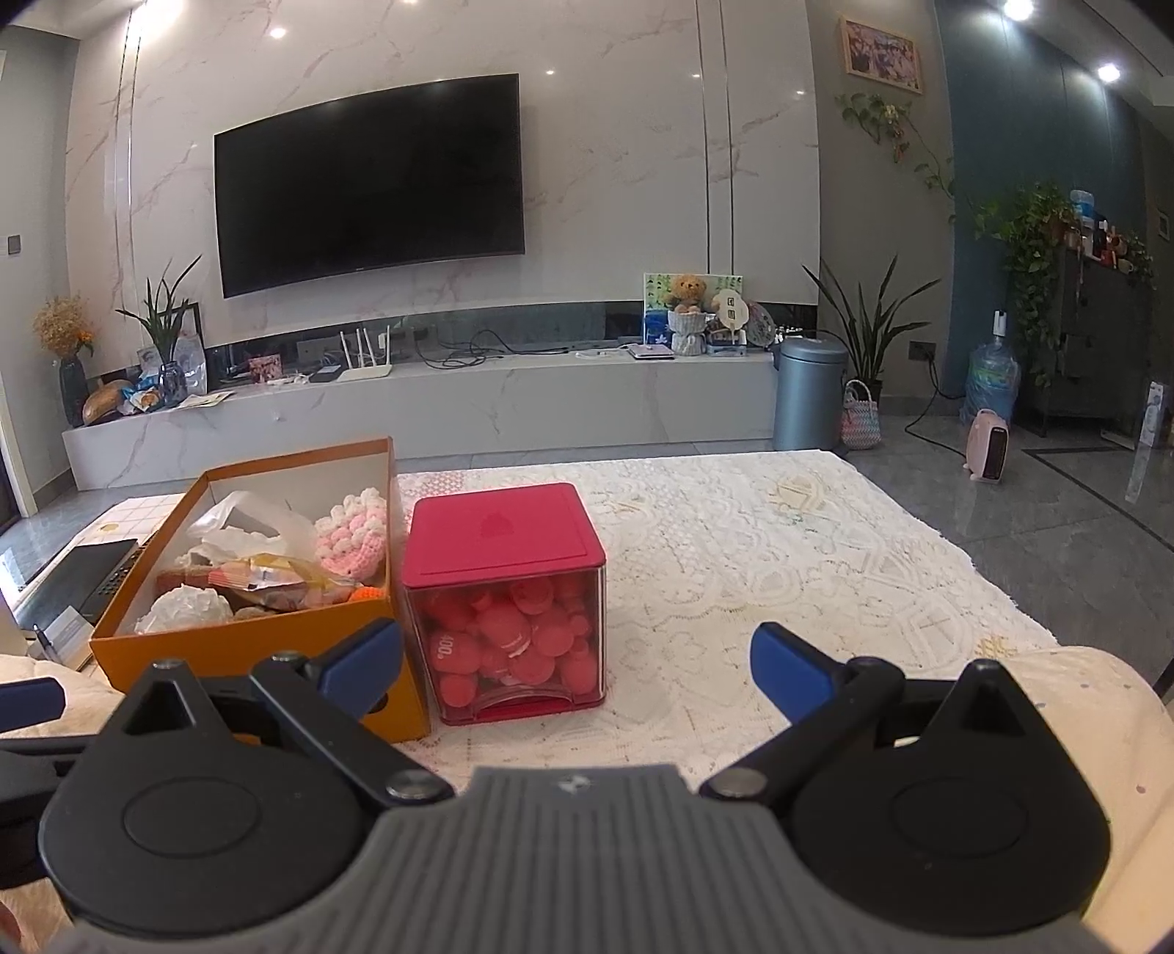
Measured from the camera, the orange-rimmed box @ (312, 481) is 51 centimeters away.
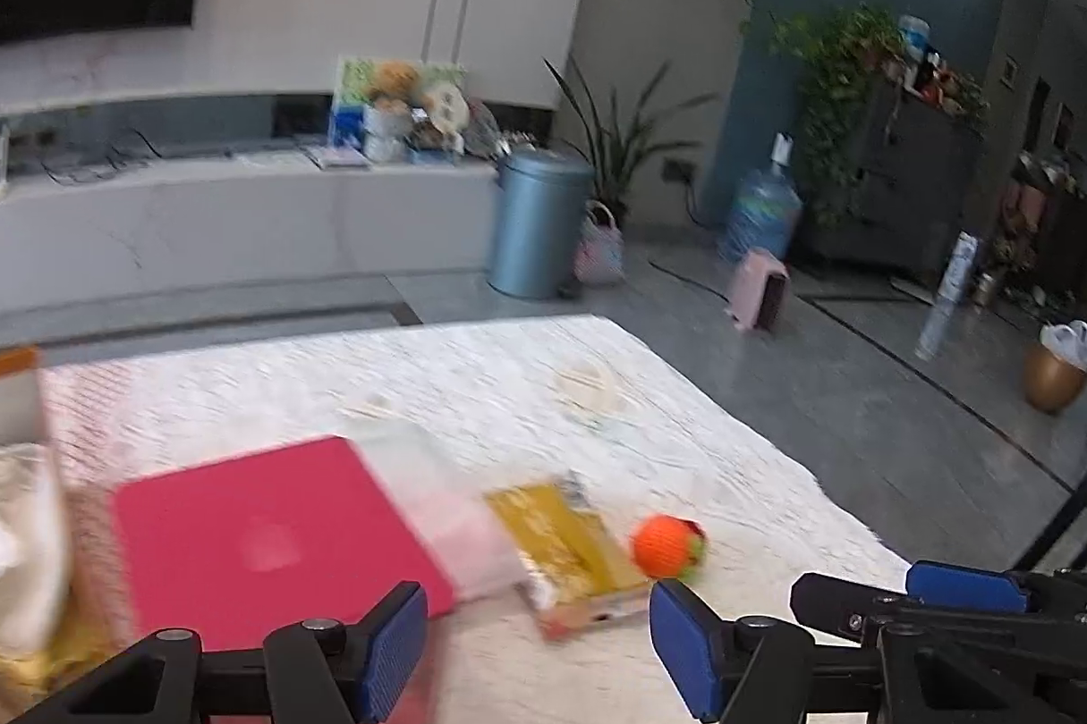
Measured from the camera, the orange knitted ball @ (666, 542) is 42 centimeters away.
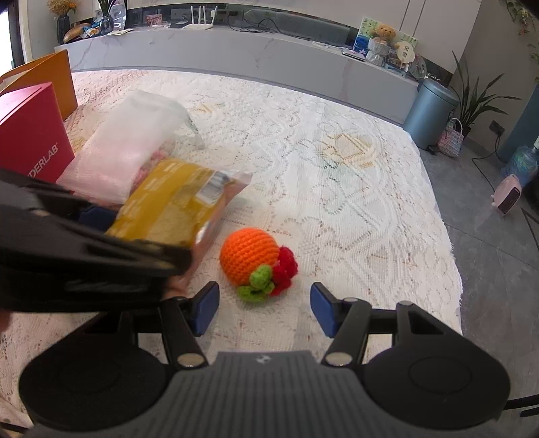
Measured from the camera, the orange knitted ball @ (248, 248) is 16 centimeters away.
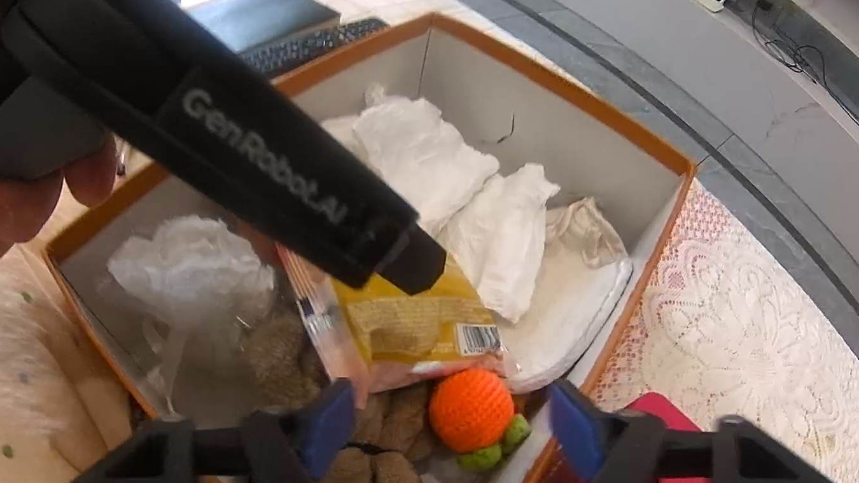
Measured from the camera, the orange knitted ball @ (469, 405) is 21 centimeters away.
